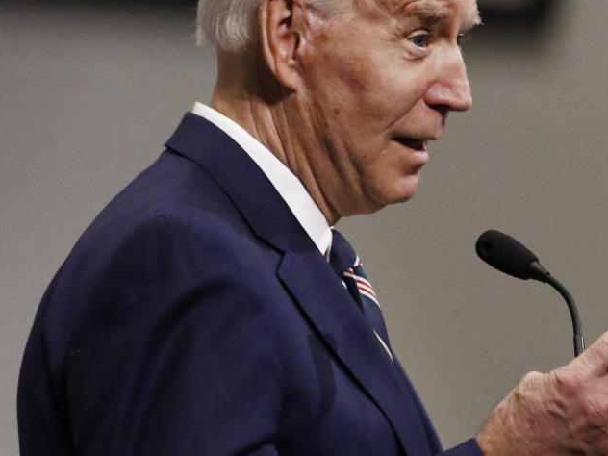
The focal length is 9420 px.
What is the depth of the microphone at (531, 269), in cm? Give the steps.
Edge pixels: (479, 234), (584, 343)
True size parallel to the image plane ≈ 10.2 cm
Size in pixels = √((584 - 479)² + (343 - 234)²) = 151 px
Distance = focal length × true size / size in pixels = 9420 × 10.2 / 151 = 636.3 cm
